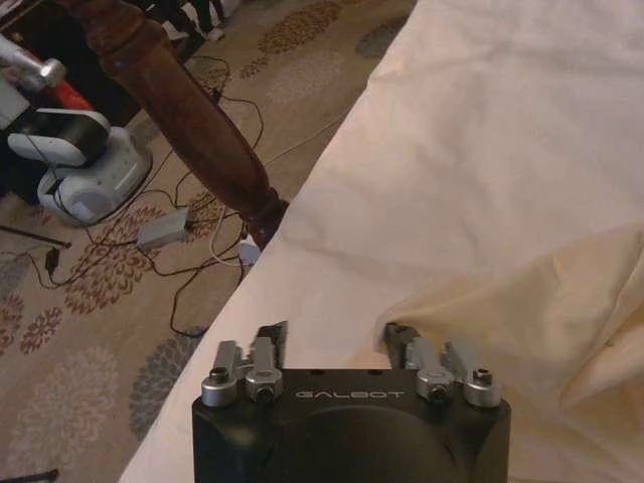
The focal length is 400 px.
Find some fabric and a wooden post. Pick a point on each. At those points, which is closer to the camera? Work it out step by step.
Fabric: pixel (486, 151), depth ≈ 41.3 cm
Wooden post: pixel (133, 47), depth ≈ 46.5 cm
Comparison: 41.3 < 46.5
Closer: fabric
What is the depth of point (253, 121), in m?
2.04
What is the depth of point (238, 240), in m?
1.50
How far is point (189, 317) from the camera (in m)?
1.36
